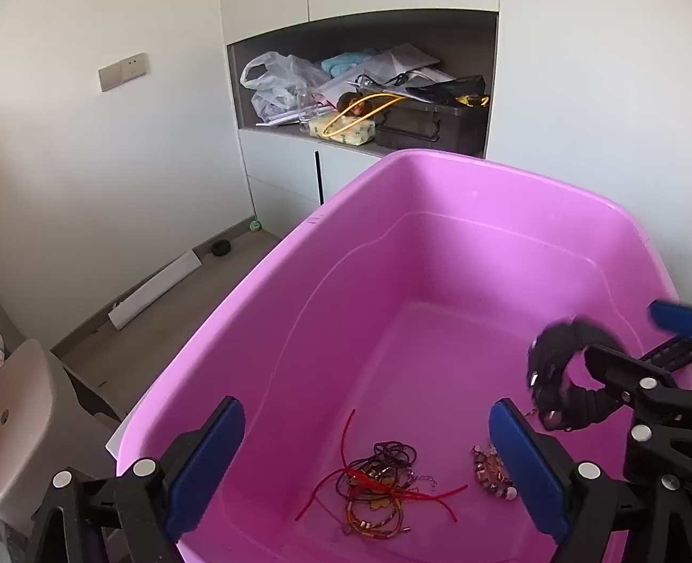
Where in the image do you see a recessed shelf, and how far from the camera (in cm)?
(362,88), 80.4 centimeters

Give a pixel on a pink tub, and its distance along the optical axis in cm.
(271,295), 17.0 centimeters

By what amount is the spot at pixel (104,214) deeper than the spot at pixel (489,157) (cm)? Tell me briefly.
Estimated 38.5 centimeters.

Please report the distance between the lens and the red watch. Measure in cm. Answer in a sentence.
The camera can't see the red watch from here.

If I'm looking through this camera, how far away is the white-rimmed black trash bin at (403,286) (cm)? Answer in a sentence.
I don't see any white-rimmed black trash bin in this image.

